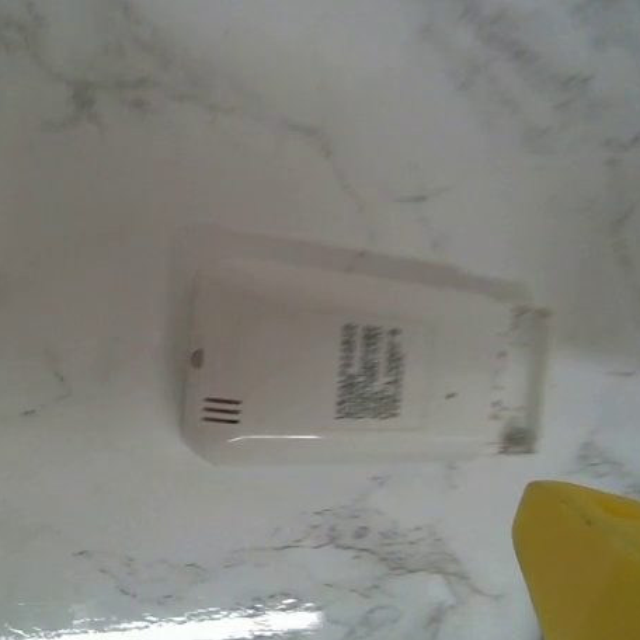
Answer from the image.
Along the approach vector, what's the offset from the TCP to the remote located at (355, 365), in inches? The remote located at (355, 365): 2.2 in.
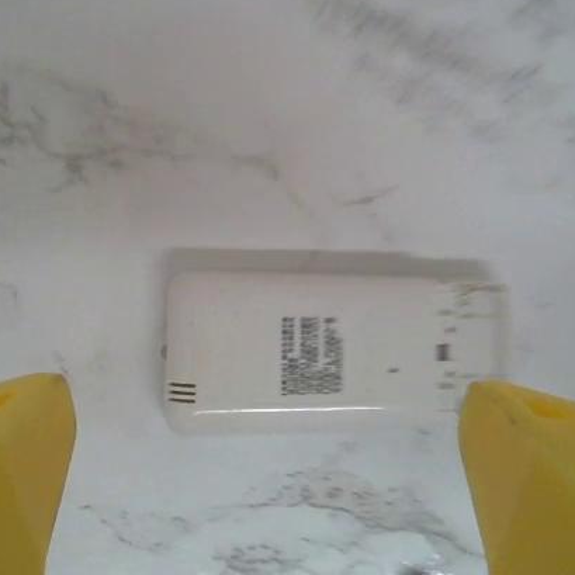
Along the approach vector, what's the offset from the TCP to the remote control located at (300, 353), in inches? The remote control located at (300, 353): 2.8 in.
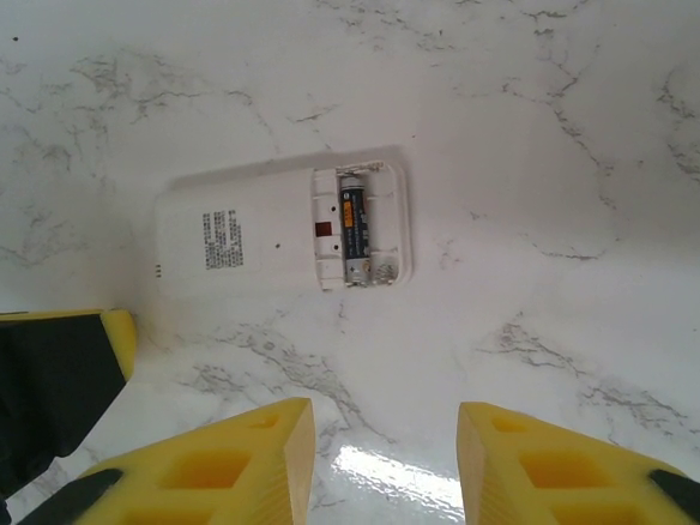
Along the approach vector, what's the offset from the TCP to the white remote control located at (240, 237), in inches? The white remote control located at (240, 237): 4.7 in.
